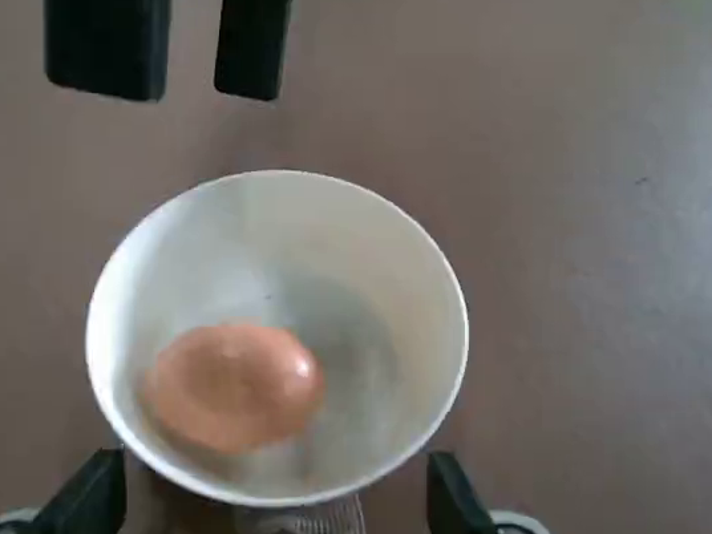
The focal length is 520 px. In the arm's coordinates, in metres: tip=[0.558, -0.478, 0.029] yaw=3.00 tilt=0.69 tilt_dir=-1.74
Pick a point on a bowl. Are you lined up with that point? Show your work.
Bowl: at (278, 230)
Where the gripper would land if it went straight down: (281, 474)
Offset right in the image ≈ -0.003 m
Offset up in the image ≈ 0.078 m
Image right, in the arm's axes = (cos(yaw), sin(yaw)) = (cos(3.00), sin(3.00)) = (-0.990, 0.141)
Image up, in the arm's axes = (-sin(yaw), cos(yaw)) = (-0.141, -0.990)
Move = offset right * image right + offset up * image up = -0.003 * (-0.990, 0.141) + 0.078 * (-0.141, -0.990) = (-0.008, -0.078) m
Goal = tip + move = (0.558, -0.478) + (-0.008, -0.078) = (0.550, -0.556) m
Length of the move = sqrt((-0.008)^2 + (-0.078)^2) = 0.078 m
Lined up (within 0.02 m)? 0.078 >= 0.02, so no
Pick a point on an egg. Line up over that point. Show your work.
Egg: at (233, 383)
Where the gripper would land if it went straight down: (281, 474)
Offset right in the image ≈ -0.015 m
Offset up in the image ≈ 0.022 m
Image right, in the arm's axes = (cos(yaw), sin(yaw)) = (cos(3.00), sin(3.00)) = (-0.990, 0.141)
Image up, in the arm's axes = (-sin(yaw), cos(yaw)) = (-0.141, -0.990)
Move = offset right * image right + offset up * image up = -0.015 * (-0.990, 0.141) + 0.022 * (-0.141, -0.990) = (0.012, -0.024) m
Goal = tip + move = (0.558, -0.478) + (0.012, -0.024) = (0.570, -0.502) m
Length of the move = sqrt(0.012^2 + (-0.024)^2) = 0.027 m
Lined up before moving (within 0.02 m)? 0.027 >= 0.02, so no
